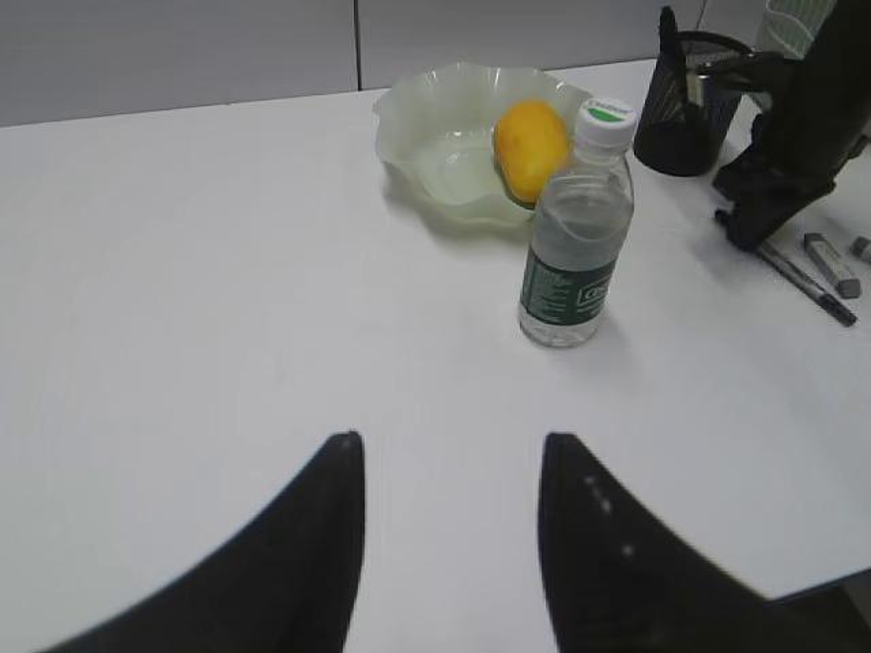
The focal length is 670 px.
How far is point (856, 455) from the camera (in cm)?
41.4
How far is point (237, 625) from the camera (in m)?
0.064
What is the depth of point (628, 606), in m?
0.070
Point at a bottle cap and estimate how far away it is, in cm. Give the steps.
Position in the image: (606, 123)
Edges: (579, 115), (634, 129)
Size in the image = √((634 − 579)² + (129 − 115)²) = 57 px
Real size ≈ 3.0 cm
Distance = focal length × real size ÷ size in the image = 670 × 3.0 ÷ 57 = 35.3 cm
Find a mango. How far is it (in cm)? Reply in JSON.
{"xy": [531, 139], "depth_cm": 55.6}
